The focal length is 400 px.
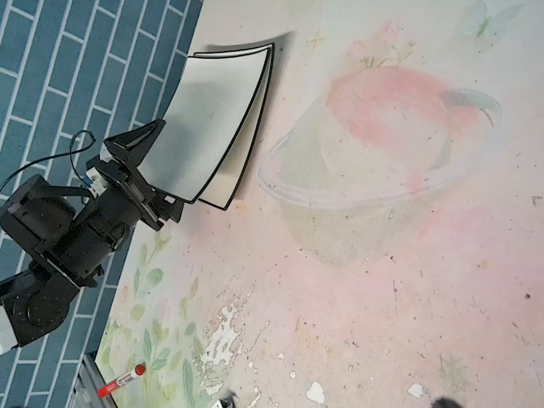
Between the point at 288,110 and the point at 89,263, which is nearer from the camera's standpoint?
the point at 89,263

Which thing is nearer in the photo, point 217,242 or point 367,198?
point 367,198

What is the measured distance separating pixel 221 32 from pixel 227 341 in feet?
1.503

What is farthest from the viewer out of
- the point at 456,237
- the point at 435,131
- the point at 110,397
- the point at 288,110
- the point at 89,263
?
the point at 110,397

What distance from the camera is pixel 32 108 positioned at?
642 millimetres

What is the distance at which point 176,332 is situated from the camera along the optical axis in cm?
58.7

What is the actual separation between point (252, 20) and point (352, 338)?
44.8cm

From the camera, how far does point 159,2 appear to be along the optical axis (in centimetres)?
74.5

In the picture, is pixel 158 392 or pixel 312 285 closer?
pixel 312 285

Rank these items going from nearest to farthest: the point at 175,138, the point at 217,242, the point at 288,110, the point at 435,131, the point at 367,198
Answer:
the point at 435,131 → the point at 367,198 → the point at 288,110 → the point at 217,242 → the point at 175,138

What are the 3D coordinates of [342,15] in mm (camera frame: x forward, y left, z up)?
(481, -80, 205)

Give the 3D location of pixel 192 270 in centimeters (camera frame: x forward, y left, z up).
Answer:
(59.0, 11.8, -9.2)

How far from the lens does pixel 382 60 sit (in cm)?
42.9

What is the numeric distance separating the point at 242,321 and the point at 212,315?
60mm

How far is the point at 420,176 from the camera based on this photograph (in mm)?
375

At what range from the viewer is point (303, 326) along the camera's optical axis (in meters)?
0.431

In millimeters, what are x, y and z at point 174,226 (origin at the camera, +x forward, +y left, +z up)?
(653, 162, -36)

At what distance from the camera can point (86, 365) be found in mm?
785

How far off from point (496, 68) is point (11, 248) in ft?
2.419

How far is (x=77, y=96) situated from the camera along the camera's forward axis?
2.246ft

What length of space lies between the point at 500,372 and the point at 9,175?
70.7 centimetres

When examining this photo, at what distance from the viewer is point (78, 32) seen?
2.178ft

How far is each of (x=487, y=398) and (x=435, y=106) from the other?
0.220m
